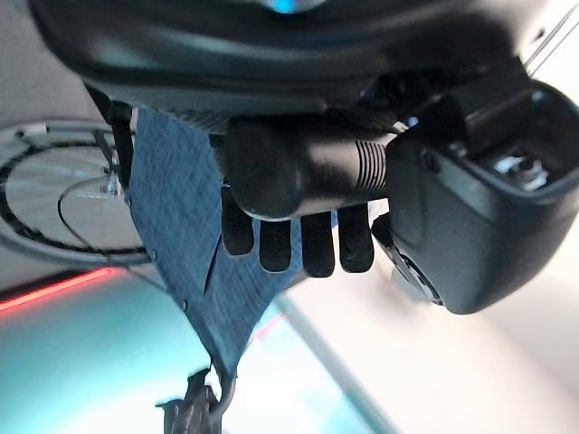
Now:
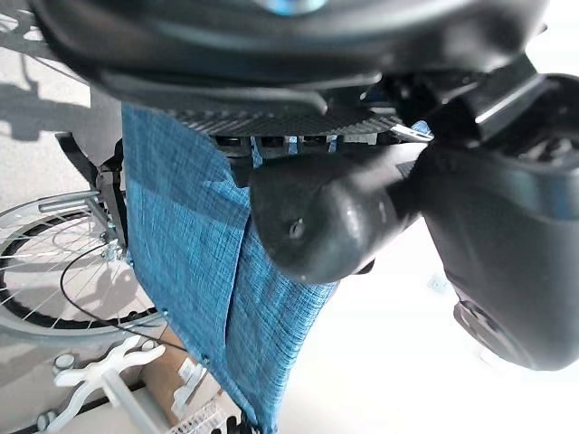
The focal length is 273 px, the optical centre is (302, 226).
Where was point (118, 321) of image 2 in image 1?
[108, 251]
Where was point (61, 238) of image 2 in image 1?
[65, 163]
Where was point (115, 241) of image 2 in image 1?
[116, 177]
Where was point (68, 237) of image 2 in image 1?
[71, 163]
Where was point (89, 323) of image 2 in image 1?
[82, 248]
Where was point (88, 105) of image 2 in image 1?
hidden
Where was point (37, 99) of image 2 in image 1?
hidden
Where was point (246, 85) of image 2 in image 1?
on the gripper
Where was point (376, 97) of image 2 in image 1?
on the gripper
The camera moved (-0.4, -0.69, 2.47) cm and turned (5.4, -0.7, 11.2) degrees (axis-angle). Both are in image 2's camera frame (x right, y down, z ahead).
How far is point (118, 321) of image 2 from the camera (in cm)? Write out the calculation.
Same point in image 1: (108, 251)
Lens distortion: small
Corrected for the turn = (108, 251) rotated by (-5.4, 0.7, -11.2) degrees = (120, 314)
Disparity in y = 314 − 321 = -7 px, too small to triangulate
Depth by eye ≈ 50.4 cm
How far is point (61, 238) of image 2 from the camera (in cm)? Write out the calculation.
Same point in image 1: (65, 163)
Lens distortion: small
Corrected for the turn = (65, 163) rotated by (-5.4, 0.7, -11.2) degrees = (68, 236)
Disparity in x = 68 − 61 = 7 px, too small to triangulate
Depth by eye ≈ 65.4 cm
